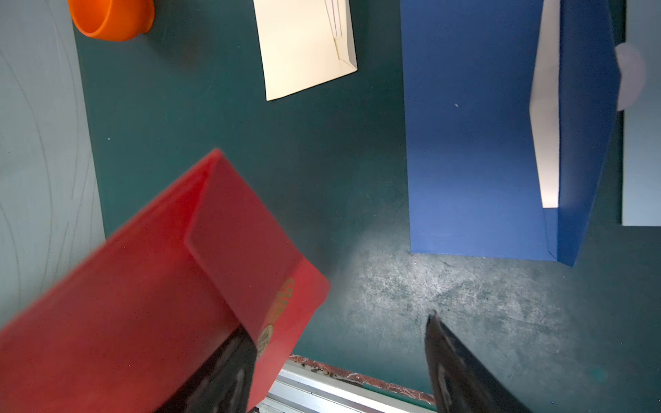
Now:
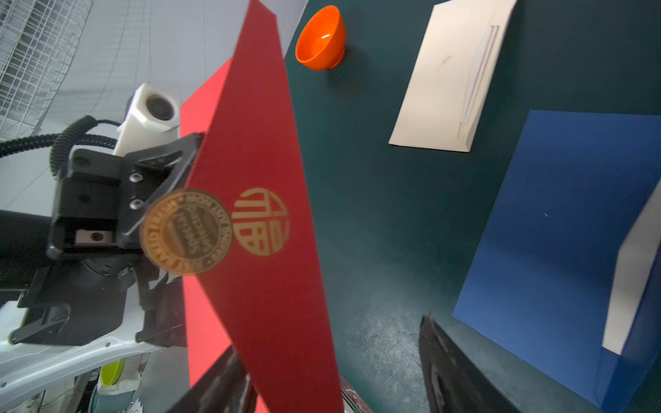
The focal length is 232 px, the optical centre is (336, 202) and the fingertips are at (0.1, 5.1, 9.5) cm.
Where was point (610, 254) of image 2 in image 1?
[524, 117]
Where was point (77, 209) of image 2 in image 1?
out of view
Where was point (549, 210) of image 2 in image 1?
[458, 98]
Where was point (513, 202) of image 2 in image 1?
[421, 105]
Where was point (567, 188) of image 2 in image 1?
[464, 64]
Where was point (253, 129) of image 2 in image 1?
out of view
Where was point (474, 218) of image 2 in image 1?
[391, 141]
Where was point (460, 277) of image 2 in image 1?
[404, 211]
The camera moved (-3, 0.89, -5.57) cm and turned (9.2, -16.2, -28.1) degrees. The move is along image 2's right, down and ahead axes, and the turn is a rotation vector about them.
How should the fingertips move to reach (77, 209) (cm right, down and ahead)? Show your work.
Same point in image 1: out of view, so can't triangulate
Estimated depth ≈ 14.4 cm
Right of the camera = (x - centre x) × depth / focal length = (77 - 336) × 14.4 / 232 = -16.1 cm
Down from the camera = (y - centre y) × depth / focal length = (209 - 202) × 14.4 / 232 = 0.4 cm
From the fingertips = (right, down, depth) - fingertips = (-16.1, 0.4, 14.4) - (0.1, 5.1, 9.5) = (-16.2, -4.7, 4.9) cm
Between the fingers? no
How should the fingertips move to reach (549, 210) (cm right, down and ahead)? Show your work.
Same point in image 1: (458, 98)
Lens distortion: small, but non-square pixels can throw off triangulation
Estimated depth ≈ 21.5 cm
Right of the camera = (x - centre x) × depth / focal length = (549 - 336) × 21.5 / 232 = 19.7 cm
Down from the camera = (y - centre y) × depth / focal length = (210 - 202) × 21.5 / 232 = 0.7 cm
From the fingertips = (right, down, depth) - fingertips = (19.7, 0.7, 21.5) - (0.1, 5.1, 9.5) = (19.6, -4.4, 12.0) cm
Between the fingers? no
